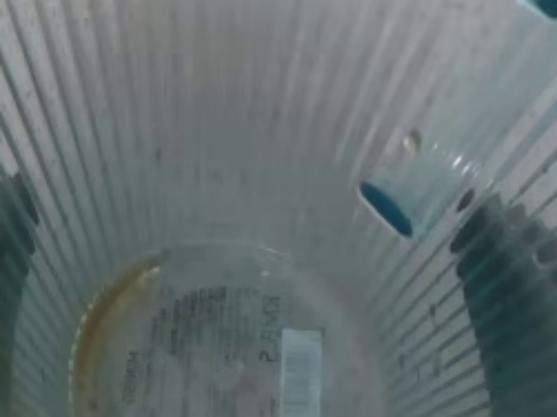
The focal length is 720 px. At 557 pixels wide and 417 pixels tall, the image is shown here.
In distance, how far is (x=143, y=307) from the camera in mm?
150

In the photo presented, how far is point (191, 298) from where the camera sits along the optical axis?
0.503ft

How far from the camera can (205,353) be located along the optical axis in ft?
0.491

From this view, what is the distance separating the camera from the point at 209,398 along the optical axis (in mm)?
147

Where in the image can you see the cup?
(307, 220)

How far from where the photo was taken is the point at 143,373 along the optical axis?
0.145 m

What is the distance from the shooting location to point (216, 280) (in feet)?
0.511

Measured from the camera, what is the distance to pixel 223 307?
0.154 m
